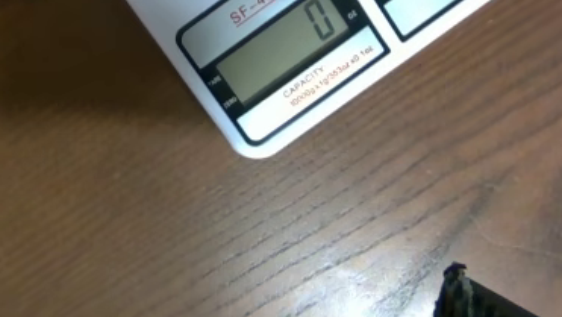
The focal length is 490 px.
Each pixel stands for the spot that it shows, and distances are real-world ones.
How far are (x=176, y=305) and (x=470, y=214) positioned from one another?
0.134 m

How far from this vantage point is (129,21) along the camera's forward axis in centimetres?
20.2

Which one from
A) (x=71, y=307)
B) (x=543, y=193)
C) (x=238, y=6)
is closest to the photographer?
(x=238, y=6)

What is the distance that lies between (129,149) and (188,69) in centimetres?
4.7

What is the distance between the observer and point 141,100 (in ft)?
0.676

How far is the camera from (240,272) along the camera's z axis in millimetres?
218

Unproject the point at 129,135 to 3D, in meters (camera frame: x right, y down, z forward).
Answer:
(-0.066, -0.010, 0.207)

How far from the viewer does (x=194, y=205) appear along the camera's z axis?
21.3cm

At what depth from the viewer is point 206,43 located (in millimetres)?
188

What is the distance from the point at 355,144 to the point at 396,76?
34mm

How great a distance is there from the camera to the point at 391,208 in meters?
0.224

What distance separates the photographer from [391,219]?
22.4cm

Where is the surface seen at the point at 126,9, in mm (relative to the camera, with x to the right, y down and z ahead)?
(-66, -64, 202)

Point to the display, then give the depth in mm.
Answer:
[282, 49], 194 mm

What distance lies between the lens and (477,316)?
0.093 metres

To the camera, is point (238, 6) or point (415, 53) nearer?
point (238, 6)

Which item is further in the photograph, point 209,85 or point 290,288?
point 290,288

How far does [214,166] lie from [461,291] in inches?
5.17
